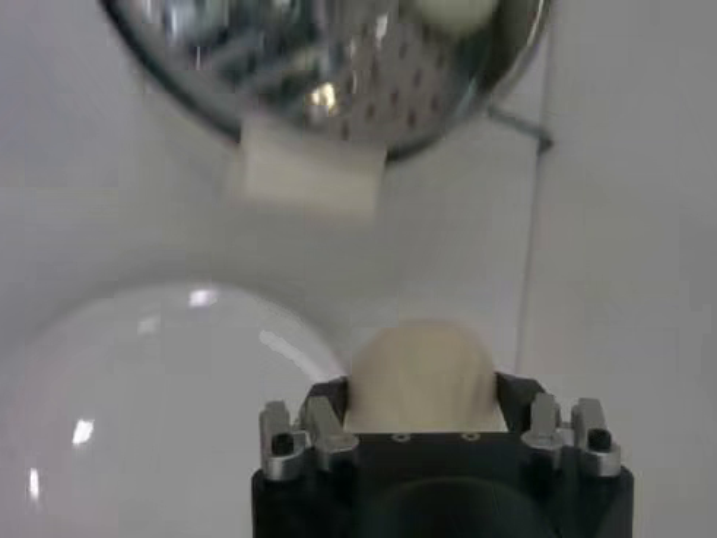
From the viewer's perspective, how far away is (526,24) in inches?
12.99

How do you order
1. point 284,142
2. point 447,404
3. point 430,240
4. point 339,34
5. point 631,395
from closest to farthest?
point 447,404, point 284,142, point 339,34, point 631,395, point 430,240

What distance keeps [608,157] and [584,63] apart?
0.132 metres

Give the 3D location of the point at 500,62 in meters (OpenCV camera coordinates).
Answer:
(0.101, -0.147, 0.336)

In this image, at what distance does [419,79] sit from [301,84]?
0.091 m

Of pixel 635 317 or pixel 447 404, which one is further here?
pixel 635 317

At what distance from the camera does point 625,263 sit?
0.440 meters

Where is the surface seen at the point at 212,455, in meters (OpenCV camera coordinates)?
(-0.133, 0.170, 0.449)

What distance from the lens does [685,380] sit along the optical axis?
0.369 meters

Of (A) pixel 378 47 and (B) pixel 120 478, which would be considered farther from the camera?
(B) pixel 120 478

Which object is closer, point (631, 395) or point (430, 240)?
point (631, 395)

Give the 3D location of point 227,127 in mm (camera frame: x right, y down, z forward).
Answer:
(-80, -87, 305)

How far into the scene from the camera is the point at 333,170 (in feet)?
0.948

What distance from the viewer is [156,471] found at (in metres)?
0.434

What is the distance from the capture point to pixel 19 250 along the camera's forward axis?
413 mm

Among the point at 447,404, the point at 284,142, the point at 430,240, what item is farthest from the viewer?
the point at 430,240

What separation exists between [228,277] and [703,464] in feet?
1.410

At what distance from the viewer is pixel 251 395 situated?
46.0 cm

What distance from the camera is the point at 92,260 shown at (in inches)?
16.88

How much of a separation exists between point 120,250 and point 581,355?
45.0cm

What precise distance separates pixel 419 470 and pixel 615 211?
16.23 inches

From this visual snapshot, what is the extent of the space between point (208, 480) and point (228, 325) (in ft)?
0.467

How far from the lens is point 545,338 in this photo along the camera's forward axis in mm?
527
